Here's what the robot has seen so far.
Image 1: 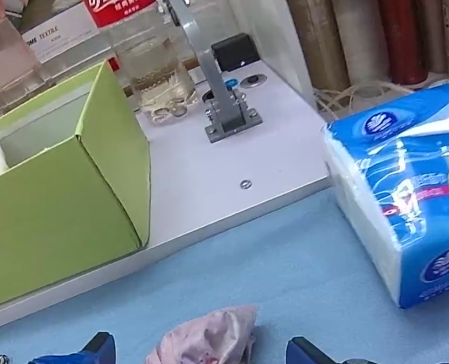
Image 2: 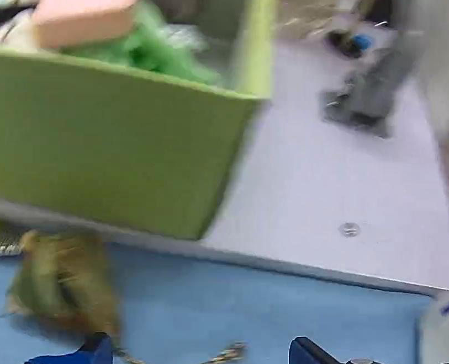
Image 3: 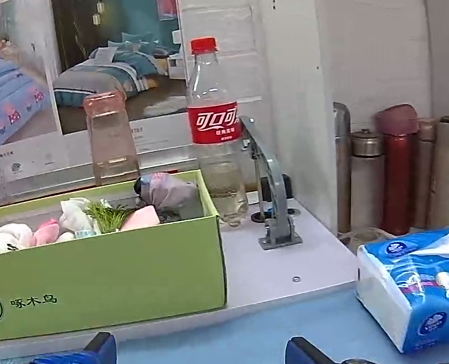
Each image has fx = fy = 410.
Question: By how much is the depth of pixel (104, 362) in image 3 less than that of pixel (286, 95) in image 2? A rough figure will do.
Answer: 14cm.

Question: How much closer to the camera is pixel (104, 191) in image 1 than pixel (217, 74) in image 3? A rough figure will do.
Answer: 25cm.

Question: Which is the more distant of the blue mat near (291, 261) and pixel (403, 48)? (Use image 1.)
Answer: Pixel (403, 48).

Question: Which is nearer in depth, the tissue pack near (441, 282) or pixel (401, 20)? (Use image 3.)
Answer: The tissue pack near (441, 282).

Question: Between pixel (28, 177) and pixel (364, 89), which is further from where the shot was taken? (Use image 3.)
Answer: Pixel (364, 89).

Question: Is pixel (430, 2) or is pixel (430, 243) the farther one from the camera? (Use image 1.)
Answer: Pixel (430, 2).

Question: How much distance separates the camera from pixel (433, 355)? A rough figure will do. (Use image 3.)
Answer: About 27cm.

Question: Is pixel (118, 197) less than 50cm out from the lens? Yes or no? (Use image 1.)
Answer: Yes.

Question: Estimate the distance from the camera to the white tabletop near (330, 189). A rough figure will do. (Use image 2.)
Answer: About 21cm.

